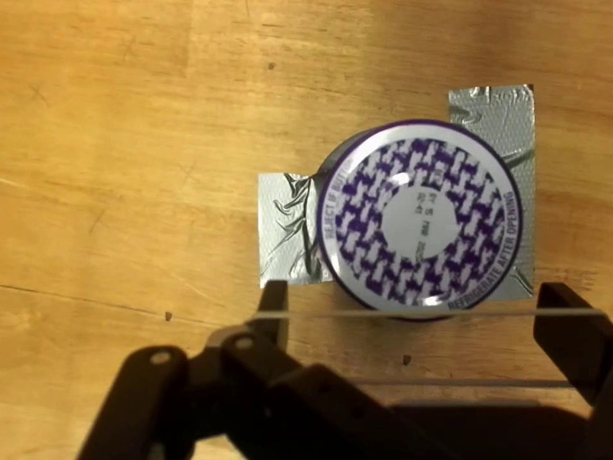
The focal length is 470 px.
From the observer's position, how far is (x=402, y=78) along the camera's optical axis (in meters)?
0.277

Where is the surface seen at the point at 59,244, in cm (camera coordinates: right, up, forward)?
(-16.0, -0.9, 31.1)

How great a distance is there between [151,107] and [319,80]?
0.349 ft

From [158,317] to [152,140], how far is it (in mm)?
113

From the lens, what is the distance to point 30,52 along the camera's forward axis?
305 millimetres

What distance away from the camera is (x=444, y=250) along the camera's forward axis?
163mm

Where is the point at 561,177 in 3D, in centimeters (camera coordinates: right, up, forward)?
(15.0, 3.1, 27.0)

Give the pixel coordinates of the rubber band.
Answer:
[425,313]

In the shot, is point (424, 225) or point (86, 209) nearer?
point (424, 225)

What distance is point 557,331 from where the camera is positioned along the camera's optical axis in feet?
0.468

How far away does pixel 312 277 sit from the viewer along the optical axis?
0.289 m

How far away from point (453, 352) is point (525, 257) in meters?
0.072

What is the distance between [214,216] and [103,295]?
0.297ft

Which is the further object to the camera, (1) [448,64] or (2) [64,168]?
(2) [64,168]

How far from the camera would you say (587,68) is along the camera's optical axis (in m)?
0.265

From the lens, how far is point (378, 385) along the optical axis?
0.293 m

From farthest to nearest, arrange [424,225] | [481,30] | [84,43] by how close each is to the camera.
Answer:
[84,43], [481,30], [424,225]

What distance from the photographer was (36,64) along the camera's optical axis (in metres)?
0.305
